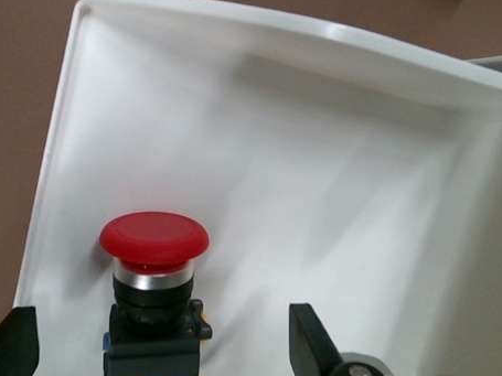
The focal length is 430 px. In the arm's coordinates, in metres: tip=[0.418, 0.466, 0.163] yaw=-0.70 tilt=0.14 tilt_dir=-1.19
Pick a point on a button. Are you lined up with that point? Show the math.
Button: pixel (153, 242)
Where the gripper would land: (163, 312)
Error right in the picture ≈ -0.004 m
Error up in the picture ≈ 0.034 m
Picture right, in the arm's axes = (cos(yaw), sin(yaw)) = (cos(-0.70), sin(-0.70)) = (0.765, -0.644)
Picture up, in the arm's axes = (-sin(yaw), cos(yaw)) = (0.644, 0.765)
Move = error right * picture right + error up * picture up = -0.004 * (0.765, -0.644) + 0.034 * (0.644, 0.765) = (0.019, 0.029) m
New position = tip + move = (0.418, 0.466) + (0.019, 0.029) = (0.437, 0.495) m
Length of the move = sqrt(0.019^2 + 0.029^2) = 0.035 m
Lined up (within 0.02 m)? 0.035 >= 0.02, so no
